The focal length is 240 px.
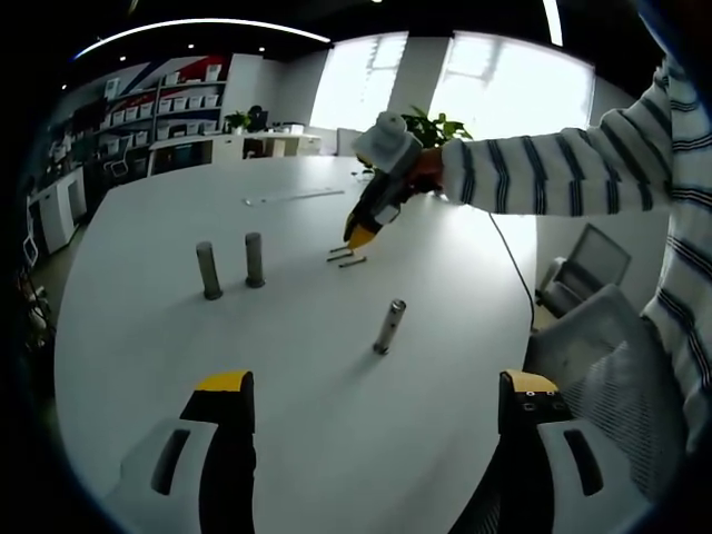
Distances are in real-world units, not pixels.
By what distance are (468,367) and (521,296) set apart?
254mm

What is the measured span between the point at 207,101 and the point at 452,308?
5.184 meters

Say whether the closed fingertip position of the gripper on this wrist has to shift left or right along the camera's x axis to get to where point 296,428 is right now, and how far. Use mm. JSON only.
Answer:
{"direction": "left", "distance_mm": 63}

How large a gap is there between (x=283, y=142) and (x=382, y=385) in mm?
3636

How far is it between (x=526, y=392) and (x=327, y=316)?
21.3cm

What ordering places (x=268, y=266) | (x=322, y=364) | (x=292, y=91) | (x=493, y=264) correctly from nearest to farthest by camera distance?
(x=322, y=364) → (x=268, y=266) → (x=493, y=264) → (x=292, y=91)

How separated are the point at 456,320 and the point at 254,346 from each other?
24.8cm

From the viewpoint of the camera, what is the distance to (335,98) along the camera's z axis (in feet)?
10.129

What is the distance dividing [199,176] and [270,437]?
2.656ft

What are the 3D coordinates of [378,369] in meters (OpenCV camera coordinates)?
(0.006, 0.093, 0.214)

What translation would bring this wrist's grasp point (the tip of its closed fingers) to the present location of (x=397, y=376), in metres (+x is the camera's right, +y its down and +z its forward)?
(0.020, 0.041, 0.096)

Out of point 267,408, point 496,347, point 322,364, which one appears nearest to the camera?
point 267,408

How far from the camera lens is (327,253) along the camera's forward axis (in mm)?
367

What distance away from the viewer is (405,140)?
0.841ft

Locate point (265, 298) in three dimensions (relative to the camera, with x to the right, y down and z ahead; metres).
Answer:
(-0.125, 0.030, 0.254)

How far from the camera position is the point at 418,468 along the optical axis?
0.448 ft

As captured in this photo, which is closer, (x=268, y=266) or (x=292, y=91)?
(x=268, y=266)

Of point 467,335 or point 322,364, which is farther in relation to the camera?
point 467,335

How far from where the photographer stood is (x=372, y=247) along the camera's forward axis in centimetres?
41.5

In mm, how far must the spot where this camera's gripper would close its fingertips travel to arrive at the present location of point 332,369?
101

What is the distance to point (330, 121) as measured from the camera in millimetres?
3306

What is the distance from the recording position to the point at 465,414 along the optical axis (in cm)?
18.6

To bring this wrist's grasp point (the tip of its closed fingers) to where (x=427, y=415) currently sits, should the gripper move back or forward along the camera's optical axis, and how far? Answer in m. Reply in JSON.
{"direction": "forward", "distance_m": 0.065}

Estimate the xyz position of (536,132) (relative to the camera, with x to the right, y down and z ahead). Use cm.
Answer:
(165.7, -141.6, 164.4)

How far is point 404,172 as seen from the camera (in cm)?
28.3

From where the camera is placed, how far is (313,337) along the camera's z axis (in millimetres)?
228
